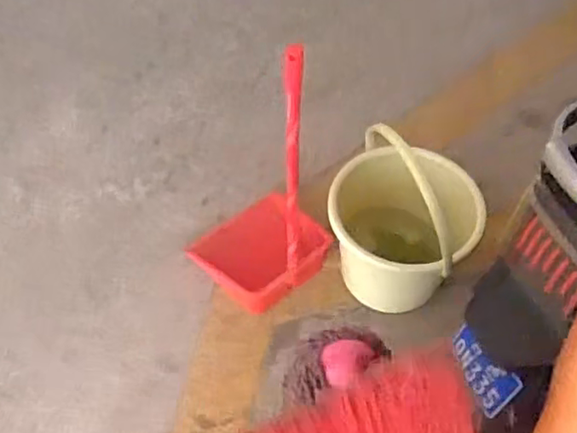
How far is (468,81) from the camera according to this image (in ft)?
6.246

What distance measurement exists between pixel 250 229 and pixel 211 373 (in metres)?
0.354

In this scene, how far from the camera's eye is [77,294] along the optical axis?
4.529ft

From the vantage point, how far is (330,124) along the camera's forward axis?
164.4 cm

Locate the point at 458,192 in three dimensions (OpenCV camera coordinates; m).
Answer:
(0.332, -0.047, 1.174)

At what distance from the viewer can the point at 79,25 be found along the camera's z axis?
193.6cm

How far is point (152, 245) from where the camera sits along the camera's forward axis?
1468mm

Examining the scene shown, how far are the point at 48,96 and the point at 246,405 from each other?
38.25 inches

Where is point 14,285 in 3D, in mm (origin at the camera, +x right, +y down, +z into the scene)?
(-625, 158, 1367)

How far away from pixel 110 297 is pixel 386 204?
0.669 meters

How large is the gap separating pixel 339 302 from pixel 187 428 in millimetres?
429

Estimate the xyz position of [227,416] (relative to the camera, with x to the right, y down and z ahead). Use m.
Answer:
(-0.124, 0.403, 1.212)

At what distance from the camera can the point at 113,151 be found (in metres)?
1.558

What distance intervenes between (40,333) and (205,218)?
0.467 m

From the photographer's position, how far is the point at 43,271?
4.577 ft

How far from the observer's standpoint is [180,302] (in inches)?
55.67

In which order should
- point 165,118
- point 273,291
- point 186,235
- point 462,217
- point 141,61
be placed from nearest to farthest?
1. point 462,217
2. point 273,291
3. point 186,235
4. point 165,118
5. point 141,61

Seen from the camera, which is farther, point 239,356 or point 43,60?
point 43,60

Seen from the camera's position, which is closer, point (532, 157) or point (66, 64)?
point (532, 157)

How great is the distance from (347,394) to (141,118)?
1.263 meters

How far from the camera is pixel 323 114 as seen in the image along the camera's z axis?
1620mm

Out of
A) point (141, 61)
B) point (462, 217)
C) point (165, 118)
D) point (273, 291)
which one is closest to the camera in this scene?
point (462, 217)

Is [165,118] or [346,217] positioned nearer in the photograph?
[346,217]
